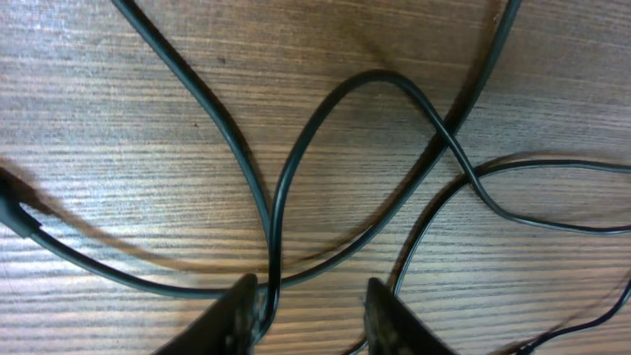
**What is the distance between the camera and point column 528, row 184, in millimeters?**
Depth: 153mm.

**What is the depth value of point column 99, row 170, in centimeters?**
Roughly 10.9cm from the viewpoint.

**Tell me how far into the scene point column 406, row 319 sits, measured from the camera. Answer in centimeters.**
Depth: 6.8cm.

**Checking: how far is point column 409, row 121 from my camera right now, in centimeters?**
About 12.6cm from the camera.

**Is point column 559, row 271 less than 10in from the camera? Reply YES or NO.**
YES

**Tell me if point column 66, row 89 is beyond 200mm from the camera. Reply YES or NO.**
NO

